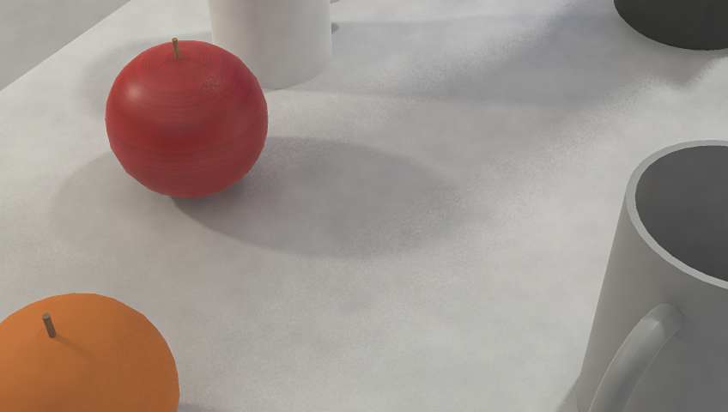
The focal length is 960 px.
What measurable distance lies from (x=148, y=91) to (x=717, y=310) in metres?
0.260

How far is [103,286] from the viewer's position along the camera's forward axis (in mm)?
432

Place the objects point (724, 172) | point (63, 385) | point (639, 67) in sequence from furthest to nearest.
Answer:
1. point (639, 67)
2. point (724, 172)
3. point (63, 385)

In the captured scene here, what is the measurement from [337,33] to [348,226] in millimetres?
166

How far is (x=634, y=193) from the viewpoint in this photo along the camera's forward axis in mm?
314

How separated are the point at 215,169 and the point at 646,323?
21.9cm

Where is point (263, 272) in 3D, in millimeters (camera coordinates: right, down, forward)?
(-46, 30, 437)

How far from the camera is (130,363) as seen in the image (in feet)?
1.068

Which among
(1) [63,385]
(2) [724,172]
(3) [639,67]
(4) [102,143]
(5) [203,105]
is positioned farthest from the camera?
(3) [639,67]

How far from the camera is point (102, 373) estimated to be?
1.045ft

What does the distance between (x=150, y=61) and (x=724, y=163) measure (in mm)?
252

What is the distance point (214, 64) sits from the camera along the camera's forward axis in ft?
1.437

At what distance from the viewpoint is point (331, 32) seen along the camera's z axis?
581mm

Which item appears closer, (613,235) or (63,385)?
(63,385)

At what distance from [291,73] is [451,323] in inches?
7.49

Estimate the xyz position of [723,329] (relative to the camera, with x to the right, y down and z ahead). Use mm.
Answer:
(111, 38, 295)

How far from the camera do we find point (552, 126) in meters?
0.514

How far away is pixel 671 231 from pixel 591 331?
1.90 inches

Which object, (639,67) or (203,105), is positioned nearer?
(203,105)

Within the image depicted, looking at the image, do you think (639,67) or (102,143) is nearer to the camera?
(102,143)

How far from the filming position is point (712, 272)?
1.217 feet

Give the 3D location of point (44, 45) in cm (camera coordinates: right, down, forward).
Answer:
(-72.8, -36.5, 218.0)

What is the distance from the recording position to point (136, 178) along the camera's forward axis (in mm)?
448
